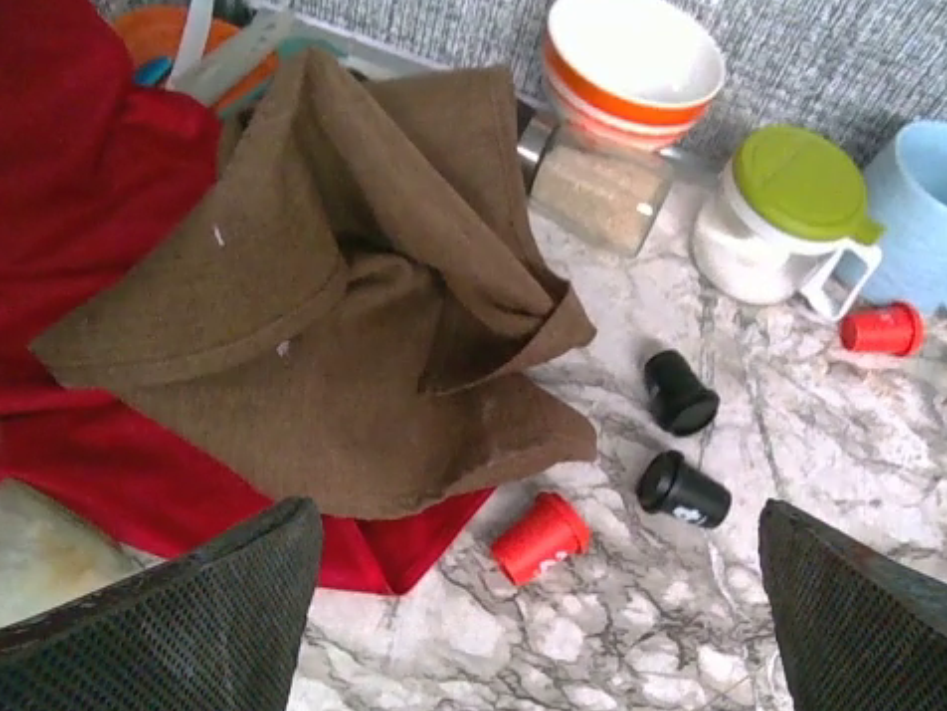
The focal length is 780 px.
(1) Assuming the fingertips can cover 40 centimetres in a straight line, is the brown cloth @ [335, 327] too far for them to reach?
Solution: no
(2) What direction should the gripper shift laterally to get closer to the red cloth @ [60, 168]?
Solution: left
(3) After the gripper moves 50 centimetres in its pointing direction, are the fingertips beyond the point level with the red cloth @ [60, 168]?
Solution: yes
(4) In this photo, which way must the brown cloth @ [335, 327] travel vertically to reach the red cloth @ [60, 168]: up or down?
Solution: up
